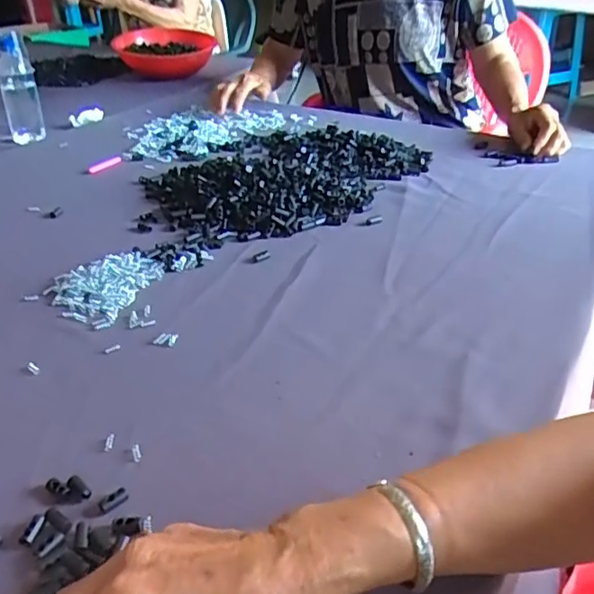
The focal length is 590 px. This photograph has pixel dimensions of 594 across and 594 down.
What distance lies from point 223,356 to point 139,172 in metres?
0.468

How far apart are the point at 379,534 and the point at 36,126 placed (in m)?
1.032

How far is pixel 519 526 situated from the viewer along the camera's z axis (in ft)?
0.972

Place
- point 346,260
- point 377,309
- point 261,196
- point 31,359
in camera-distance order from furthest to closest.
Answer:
point 261,196, point 346,260, point 377,309, point 31,359

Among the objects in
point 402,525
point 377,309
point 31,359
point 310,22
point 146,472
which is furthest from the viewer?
point 310,22

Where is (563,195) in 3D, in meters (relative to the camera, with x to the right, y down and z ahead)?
(0.359, -0.137, 0.797)

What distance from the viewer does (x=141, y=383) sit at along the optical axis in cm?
48.4

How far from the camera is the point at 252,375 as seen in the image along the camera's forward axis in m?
0.488

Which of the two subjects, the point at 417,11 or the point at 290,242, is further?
the point at 417,11

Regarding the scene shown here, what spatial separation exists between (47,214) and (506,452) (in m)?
0.648

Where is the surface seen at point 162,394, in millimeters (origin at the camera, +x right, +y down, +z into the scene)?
(-109, 79, 474)

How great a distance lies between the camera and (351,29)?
3.580 feet

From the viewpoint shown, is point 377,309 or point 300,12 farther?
point 300,12

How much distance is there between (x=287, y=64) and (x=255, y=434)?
1.035 meters

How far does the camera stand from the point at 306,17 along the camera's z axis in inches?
45.38

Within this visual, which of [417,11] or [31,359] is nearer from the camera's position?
[31,359]

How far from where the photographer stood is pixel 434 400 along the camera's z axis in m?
0.468

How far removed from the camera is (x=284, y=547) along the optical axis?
0.276 meters

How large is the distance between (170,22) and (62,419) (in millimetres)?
1432

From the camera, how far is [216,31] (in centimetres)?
174.3

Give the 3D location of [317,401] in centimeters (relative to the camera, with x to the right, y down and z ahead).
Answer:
(1.6, 8.3, 46.6)

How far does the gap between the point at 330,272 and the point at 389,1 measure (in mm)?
638

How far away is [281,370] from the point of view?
49.4cm
